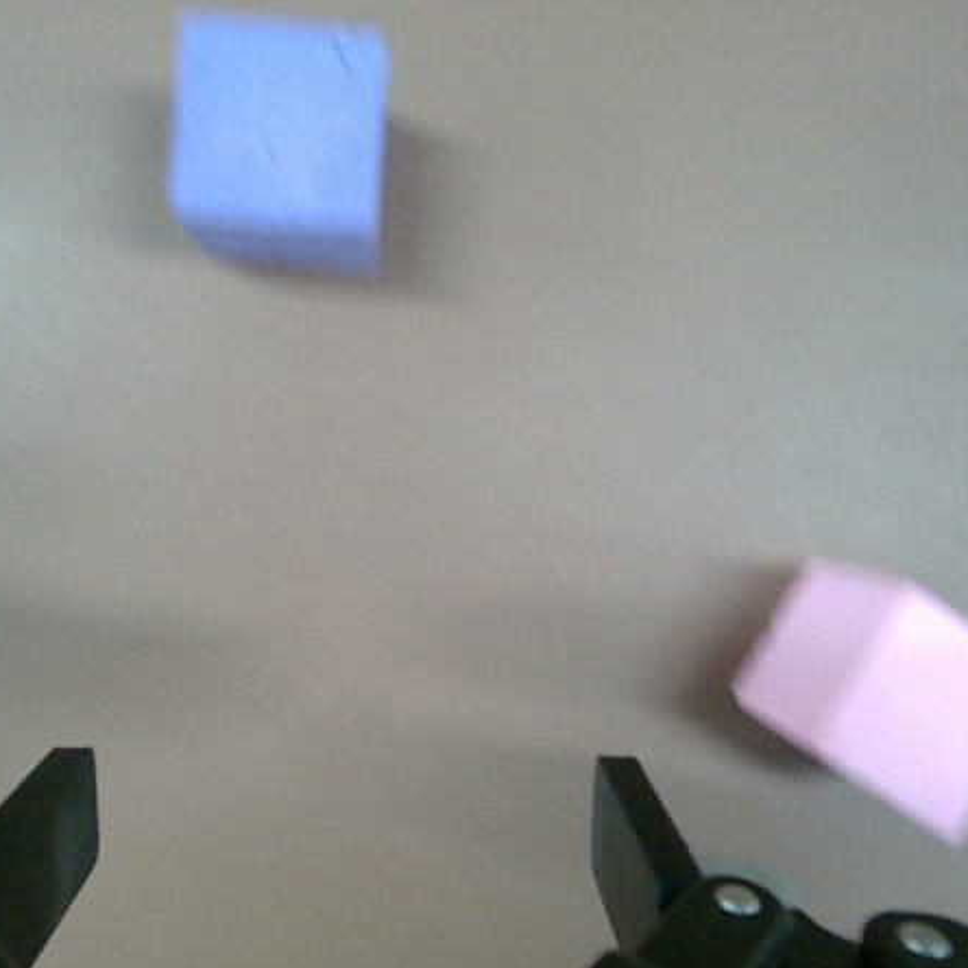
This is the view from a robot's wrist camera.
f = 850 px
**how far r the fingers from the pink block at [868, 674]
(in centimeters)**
19.4

